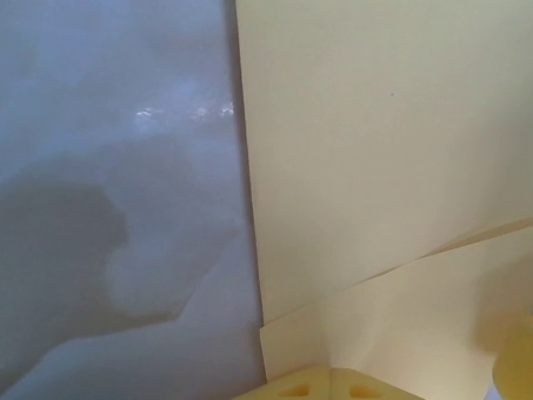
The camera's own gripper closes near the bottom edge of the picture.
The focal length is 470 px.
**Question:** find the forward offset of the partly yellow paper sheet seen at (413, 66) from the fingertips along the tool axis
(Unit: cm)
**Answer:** 2.5

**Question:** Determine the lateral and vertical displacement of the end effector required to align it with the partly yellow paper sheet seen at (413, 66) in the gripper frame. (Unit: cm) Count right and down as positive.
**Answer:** (+1.6, -6.0)

